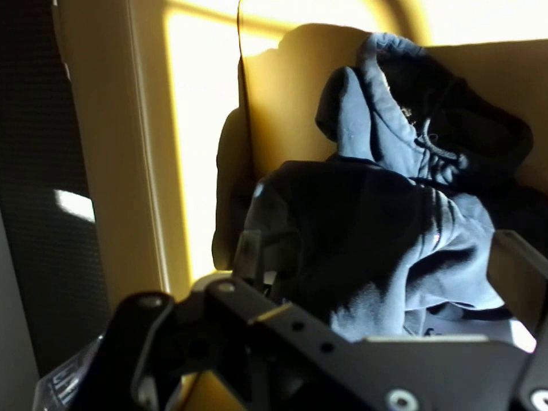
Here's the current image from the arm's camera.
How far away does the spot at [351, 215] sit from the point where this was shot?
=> About 0.436 m
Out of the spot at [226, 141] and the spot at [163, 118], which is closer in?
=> The spot at [163, 118]
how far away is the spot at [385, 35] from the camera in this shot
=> About 0.527 m
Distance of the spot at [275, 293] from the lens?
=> About 0.493 m
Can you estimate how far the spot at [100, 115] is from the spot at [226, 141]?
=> About 0.203 m
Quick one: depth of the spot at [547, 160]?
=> About 0.535 m
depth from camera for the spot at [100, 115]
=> About 0.541 m
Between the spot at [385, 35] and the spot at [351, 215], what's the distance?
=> About 0.252 m
